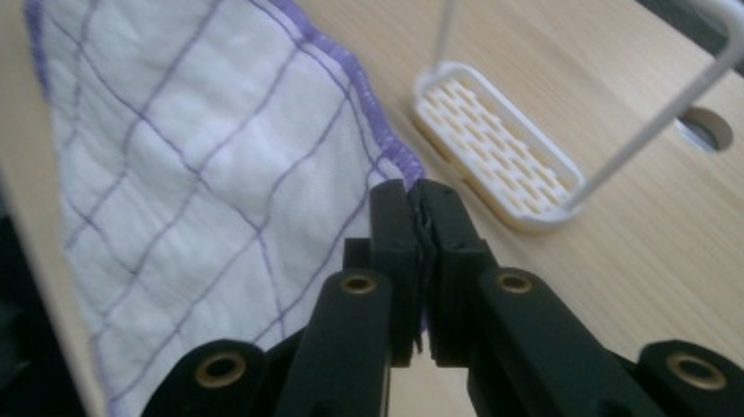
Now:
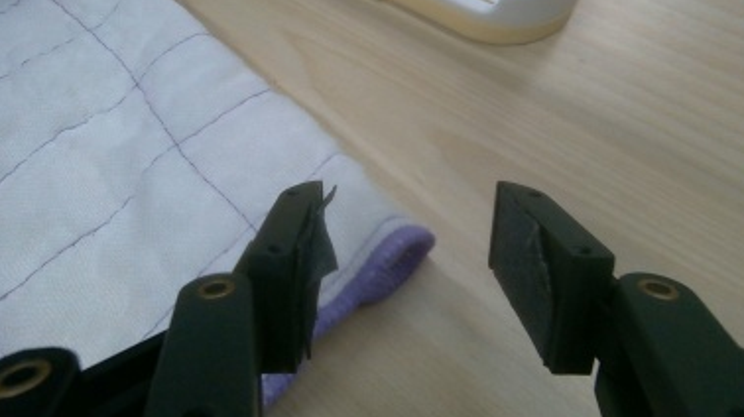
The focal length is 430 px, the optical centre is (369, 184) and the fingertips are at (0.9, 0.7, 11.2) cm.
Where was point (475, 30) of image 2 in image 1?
[509, 220]
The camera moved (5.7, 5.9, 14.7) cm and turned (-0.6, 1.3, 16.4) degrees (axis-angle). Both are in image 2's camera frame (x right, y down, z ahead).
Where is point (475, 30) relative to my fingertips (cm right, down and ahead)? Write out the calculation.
Match in image 1: (509, 220)
Lens distortion: small
Corrected for the turn = (509, 220) rotated by (0.6, -1.3, -16.4) degrees = (502, 176)
Disparity in y = 176 - 30 = 146 px
Pixels from centre = 176 - 184 = -8 px
Depth = (focal length × move down - pixels from centre × move ahead) / disparity = (430 × 5.9 - (-8) × 14.7) / 146 = (2537 - (-117.6)) / 146 = 2654.6 / 146 = 18.2 cm
Right of the camera = (x - centre x) × depth / focal length = (475 - 369) × 18.2 / 430 = 4.5 cm
Down from the camera = (y - centre y) × depth / focal length = (30 - 184) × 18.2 / 430 = -6.5 cm
Offset = (right, down, depth) - fingertips = (4.5, -6.5, 18.2) - (0.9, 0.7, 11.2) = (3.6, -7.2, 7.0) cm
Between the fingers? no
